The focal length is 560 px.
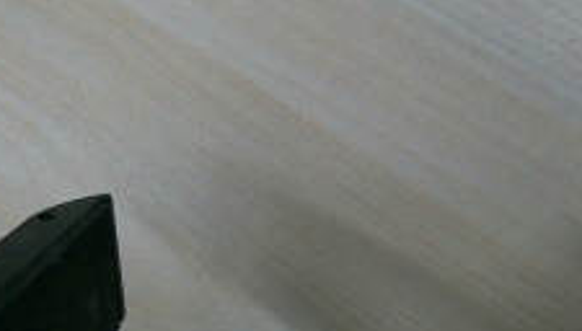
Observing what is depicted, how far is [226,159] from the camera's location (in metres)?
0.12

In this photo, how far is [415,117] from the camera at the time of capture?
11.4 centimetres

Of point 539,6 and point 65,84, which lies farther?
point 65,84

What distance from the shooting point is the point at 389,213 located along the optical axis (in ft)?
0.38

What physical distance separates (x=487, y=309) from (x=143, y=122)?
3.34 inches

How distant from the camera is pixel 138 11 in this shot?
0.13 meters

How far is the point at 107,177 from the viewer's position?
0.432 feet

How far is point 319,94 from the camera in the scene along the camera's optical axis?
0.393 ft

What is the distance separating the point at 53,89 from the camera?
0.445 ft

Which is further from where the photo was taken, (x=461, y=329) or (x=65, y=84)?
(x=65, y=84)

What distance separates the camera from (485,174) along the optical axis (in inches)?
4.36

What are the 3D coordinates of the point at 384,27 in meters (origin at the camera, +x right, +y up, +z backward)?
(0.019, 0.029, -0.116)

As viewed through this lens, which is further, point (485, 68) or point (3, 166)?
point (3, 166)

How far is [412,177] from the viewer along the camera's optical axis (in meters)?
0.11

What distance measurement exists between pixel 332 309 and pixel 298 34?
0.06 metres

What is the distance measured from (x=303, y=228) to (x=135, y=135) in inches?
1.74

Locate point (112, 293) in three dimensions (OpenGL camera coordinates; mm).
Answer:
(-29, -21, -91)

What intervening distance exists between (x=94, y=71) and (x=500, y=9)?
0.09 metres

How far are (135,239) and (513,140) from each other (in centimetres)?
8.5

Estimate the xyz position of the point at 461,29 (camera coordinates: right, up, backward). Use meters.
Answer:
(0.035, 0.027, -0.112)
